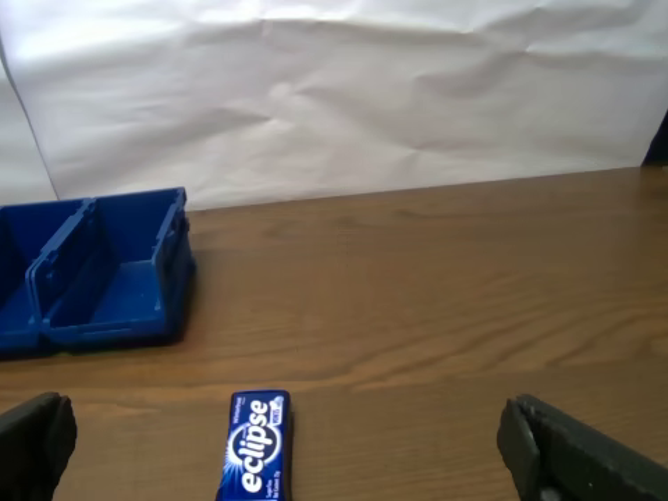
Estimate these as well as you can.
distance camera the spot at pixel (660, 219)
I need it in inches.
About 21.4 inches.

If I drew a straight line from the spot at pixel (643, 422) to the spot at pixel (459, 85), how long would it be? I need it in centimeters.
42.1 centimeters

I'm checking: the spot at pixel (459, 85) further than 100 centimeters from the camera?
no

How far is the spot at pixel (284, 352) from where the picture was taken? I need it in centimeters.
It's about 36.3 centimeters away.

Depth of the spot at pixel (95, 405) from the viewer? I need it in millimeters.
Maybe 316 millimeters.

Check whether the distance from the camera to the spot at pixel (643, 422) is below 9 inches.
no

